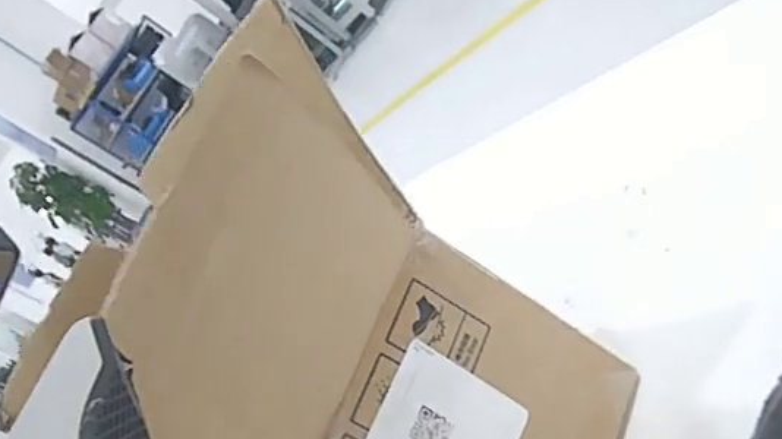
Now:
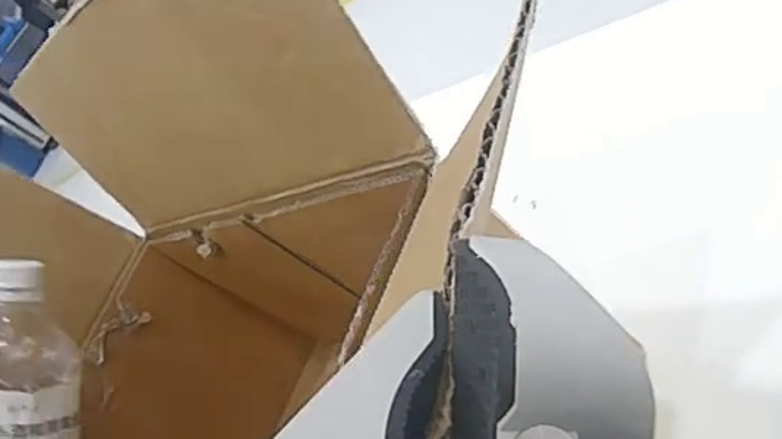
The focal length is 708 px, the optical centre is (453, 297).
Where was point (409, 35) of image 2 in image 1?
[520, 85]
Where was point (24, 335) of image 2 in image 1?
moved
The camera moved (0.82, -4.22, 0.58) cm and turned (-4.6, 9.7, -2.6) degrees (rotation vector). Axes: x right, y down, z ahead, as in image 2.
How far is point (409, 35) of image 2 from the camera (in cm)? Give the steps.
Match in image 1: (520, 85)
Lens distortion: small
Without the rotation = (520, 85) rotated by (4.6, -9.7, 2.6) degrees = (411, 23)
Parallax in y = 23 - 35 = -12 px
Pixels from centre = 23 - 297 = -274 px
Depth = (focal length · move down - pixels from centre · move ahead) / parallax = (708 · (-4.22) - (-274) · 0.58) / (-12) = (-2987.76 - (-158.92)) / (-12) = -2828.84 / (-12) = 235.7 cm
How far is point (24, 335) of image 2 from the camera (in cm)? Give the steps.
Match in image 1: it moved, so can't triangulate
Depth by eye ≈ 38.1 cm
